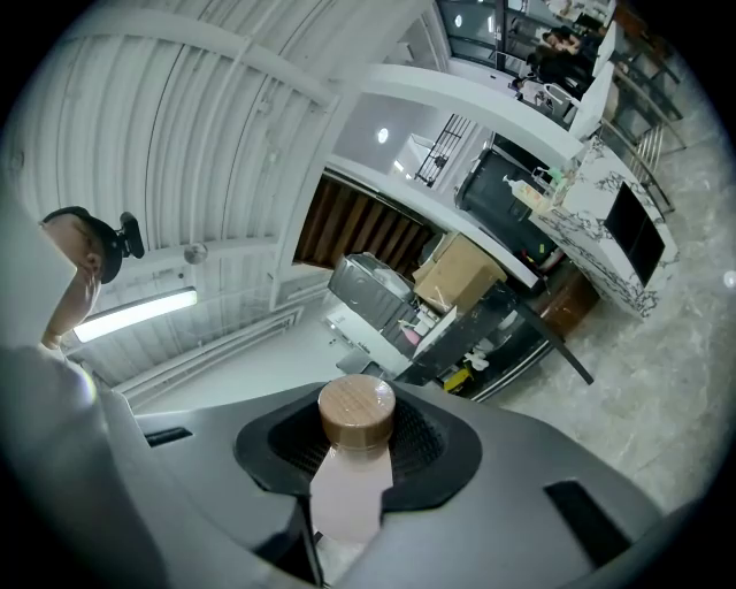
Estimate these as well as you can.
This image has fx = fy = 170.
- From the camera, how far is the point at (285, 351)?
- 2.75 m or so.
- How much further from the camera does the point at (285, 260) appear to be than the point at (478, 261)?
- The point at (285, 260) sits 1.08 m further back.
- How far into the scene is the point at (500, 344), counting from the camera?
- Estimated at 1.08 m.
